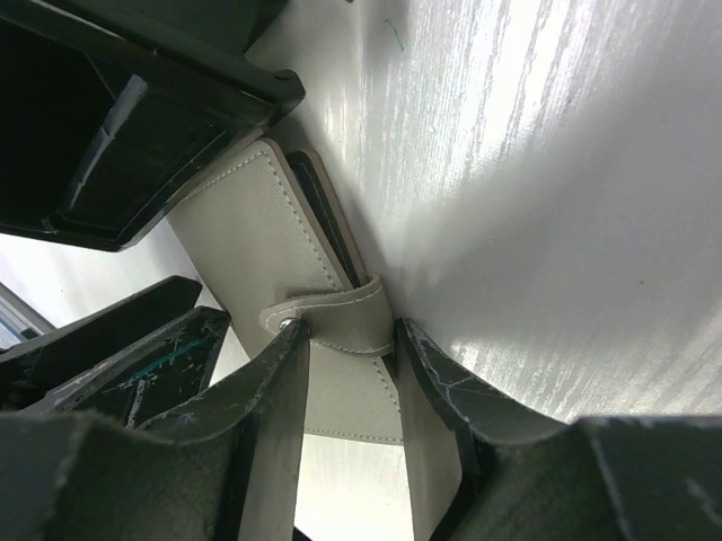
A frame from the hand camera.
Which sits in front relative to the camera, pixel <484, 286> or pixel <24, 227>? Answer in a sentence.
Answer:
Out of pixel <484, 286> and pixel <24, 227>, closest to the camera is pixel <484, 286>.
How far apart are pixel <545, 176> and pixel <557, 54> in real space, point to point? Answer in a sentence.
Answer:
Between pixel <545, 176> and pixel <557, 54>, the distance is 2.4 cm.
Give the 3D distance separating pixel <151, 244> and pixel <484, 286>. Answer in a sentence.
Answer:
The real-world distance between pixel <151, 244> and pixel <484, 286> is approximately 17.1 cm.
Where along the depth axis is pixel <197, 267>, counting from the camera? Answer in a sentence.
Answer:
Relative to the camera, pixel <197, 267> sits at a depth of 18.8 cm.
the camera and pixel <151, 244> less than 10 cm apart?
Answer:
no
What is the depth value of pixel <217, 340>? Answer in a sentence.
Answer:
From the viewpoint of this photo, pixel <217, 340> is 18.5 cm away.
